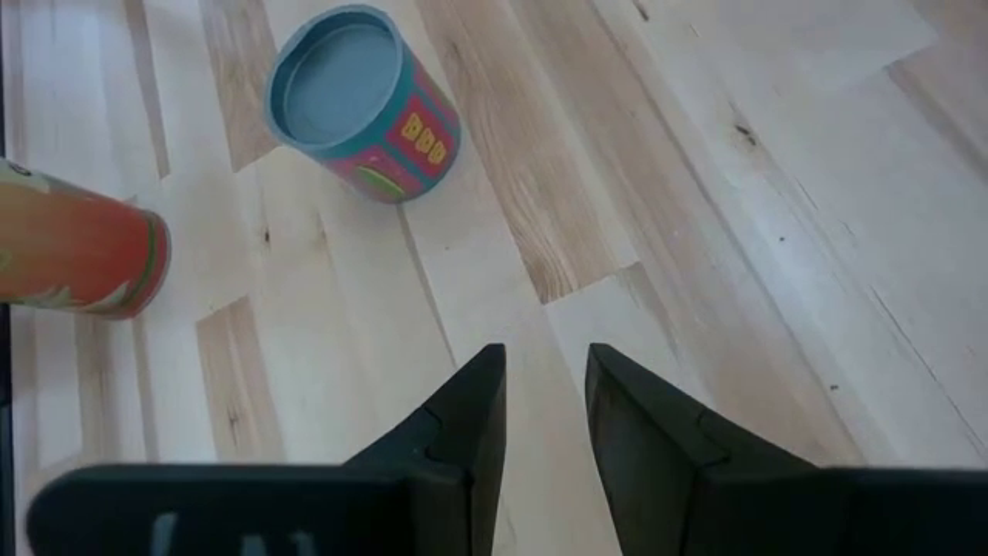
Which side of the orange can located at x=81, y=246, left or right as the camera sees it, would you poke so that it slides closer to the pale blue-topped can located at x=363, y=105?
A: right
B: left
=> B
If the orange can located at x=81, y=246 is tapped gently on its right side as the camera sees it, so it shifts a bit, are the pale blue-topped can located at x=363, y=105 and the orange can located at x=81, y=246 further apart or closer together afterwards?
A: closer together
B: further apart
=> B
